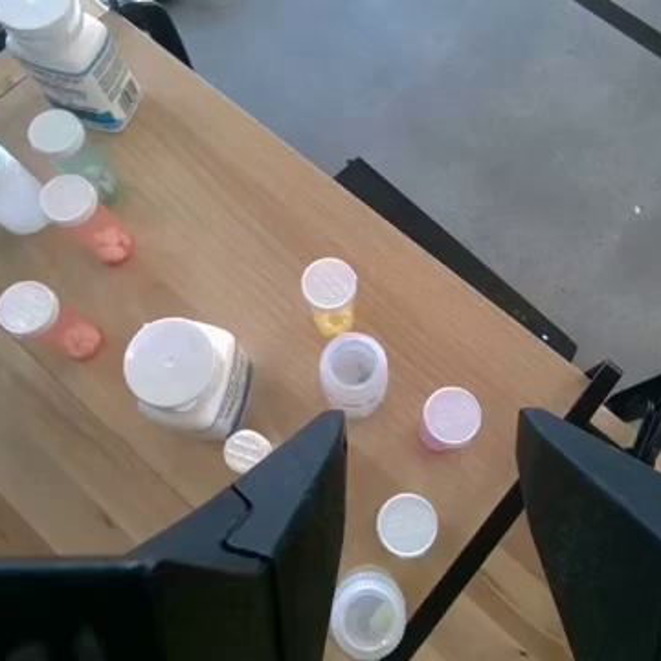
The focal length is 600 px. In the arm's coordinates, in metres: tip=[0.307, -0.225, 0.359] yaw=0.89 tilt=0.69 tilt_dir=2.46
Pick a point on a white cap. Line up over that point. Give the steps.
White cap: pixel (406, 516)
Where the gripper would land: (405, 499)
Offset right in the image ~ 0.001 m
Offset up in the image ~ -0.009 m
Image right, in the arm's axes = (cos(yaw), sin(yaw)) = (cos(0.89), sin(0.89)) = (0.629, 0.777)
Image up, in the arm's axes = (-sin(yaw), cos(yaw)) = (-0.777, 0.629)
Move = offset right * image right + offset up * image up = 0.001 * (0.629, 0.777) + (-0.009) * (-0.777, 0.629) = (0.008, -0.005) m
New position = tip + move = (0.307, -0.225) + (0.008, -0.005) = (0.315, -0.230) m
Distance to move = sqrt(0.008**2 + (-0.005)**2) = 0.009 m
Already lined up (within 0.02 m)? 0.009 < 0.02, so yes
